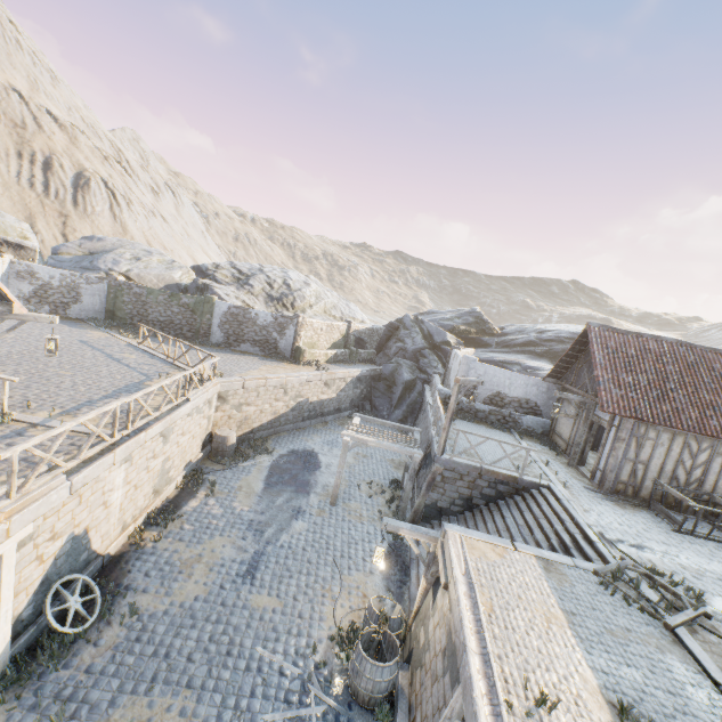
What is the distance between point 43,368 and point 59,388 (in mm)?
2401

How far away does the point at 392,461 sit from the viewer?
66.6ft

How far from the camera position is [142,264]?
88.7 ft

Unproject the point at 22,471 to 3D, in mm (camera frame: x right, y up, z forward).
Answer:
(-7110, -2330, 7628)

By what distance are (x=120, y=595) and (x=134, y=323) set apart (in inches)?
780

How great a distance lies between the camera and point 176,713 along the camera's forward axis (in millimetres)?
6840

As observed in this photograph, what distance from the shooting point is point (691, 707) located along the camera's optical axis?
18.3ft

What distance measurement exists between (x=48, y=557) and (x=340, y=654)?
22.3ft

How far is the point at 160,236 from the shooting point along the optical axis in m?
54.3

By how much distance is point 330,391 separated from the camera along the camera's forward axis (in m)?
24.1

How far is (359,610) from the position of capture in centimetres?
1001

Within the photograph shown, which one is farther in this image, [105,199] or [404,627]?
[105,199]

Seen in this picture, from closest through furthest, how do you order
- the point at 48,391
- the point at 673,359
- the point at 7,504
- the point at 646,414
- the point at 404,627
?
the point at 7,504
the point at 404,627
the point at 48,391
the point at 646,414
the point at 673,359

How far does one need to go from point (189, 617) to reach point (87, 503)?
3666 millimetres

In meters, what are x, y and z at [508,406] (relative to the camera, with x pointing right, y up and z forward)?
(7.95, -2.48, 19.72)

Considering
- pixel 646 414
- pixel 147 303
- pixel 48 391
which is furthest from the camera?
pixel 147 303

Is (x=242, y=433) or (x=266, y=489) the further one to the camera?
(x=242, y=433)

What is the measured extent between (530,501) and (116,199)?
59630 mm

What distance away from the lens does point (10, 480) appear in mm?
6441

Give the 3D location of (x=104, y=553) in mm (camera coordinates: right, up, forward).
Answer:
(-6796, -5117, 9631)

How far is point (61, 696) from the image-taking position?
22.0 feet

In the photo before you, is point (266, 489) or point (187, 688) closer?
point (187, 688)

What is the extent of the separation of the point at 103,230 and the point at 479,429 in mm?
49657
